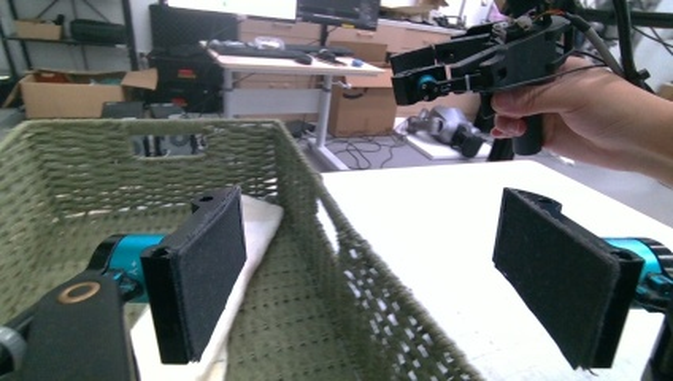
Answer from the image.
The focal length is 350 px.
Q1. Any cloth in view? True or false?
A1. true

